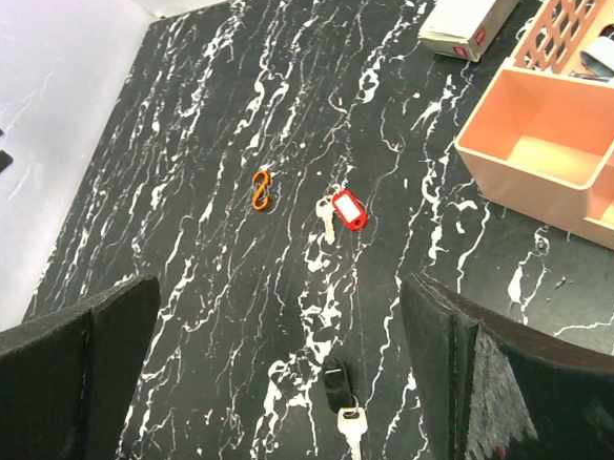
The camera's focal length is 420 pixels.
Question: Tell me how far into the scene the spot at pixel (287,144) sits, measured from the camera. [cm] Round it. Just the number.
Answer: 49

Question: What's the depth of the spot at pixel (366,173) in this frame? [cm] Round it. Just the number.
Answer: 42

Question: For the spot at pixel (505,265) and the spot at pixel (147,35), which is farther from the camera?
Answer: spot at pixel (147,35)

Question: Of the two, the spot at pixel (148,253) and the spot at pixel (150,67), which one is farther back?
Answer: spot at pixel (150,67)

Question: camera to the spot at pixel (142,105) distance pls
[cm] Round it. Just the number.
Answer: 73

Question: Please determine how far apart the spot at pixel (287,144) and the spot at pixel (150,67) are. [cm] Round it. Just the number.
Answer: 43

